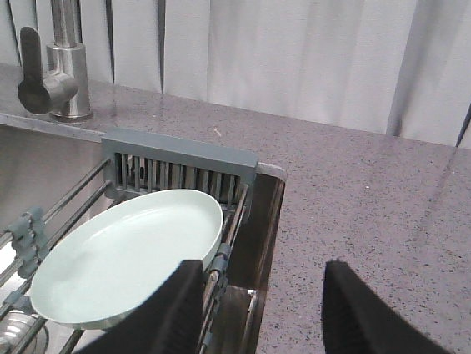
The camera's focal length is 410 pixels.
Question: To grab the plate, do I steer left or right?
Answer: Should be left.

